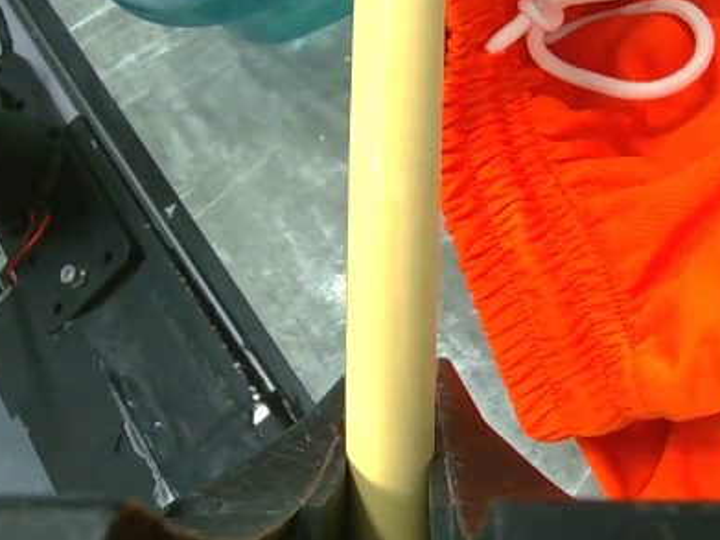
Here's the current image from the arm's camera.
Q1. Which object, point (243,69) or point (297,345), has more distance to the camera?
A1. Point (243,69).

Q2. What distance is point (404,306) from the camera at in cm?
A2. Approx. 8.8 centimetres.

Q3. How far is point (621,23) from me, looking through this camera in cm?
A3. Approx. 26.5 centimetres.

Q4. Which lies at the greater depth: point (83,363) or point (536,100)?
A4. Point (83,363).

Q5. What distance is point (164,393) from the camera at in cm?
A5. Approx. 36.9 centimetres.

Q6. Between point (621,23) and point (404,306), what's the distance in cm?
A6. Approx. 22.2 centimetres.

